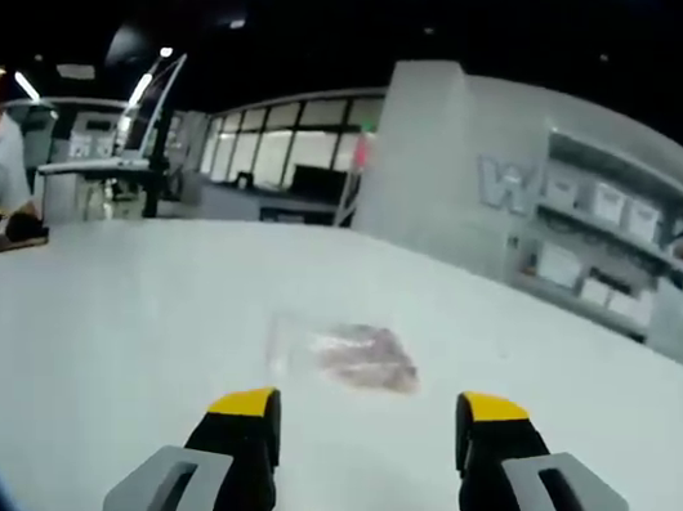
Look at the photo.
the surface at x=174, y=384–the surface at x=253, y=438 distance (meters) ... 0.122
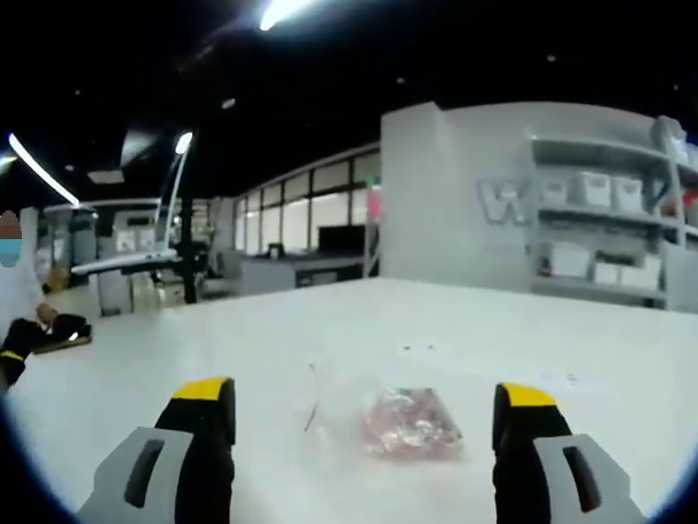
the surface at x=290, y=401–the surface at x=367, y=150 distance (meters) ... 3.887
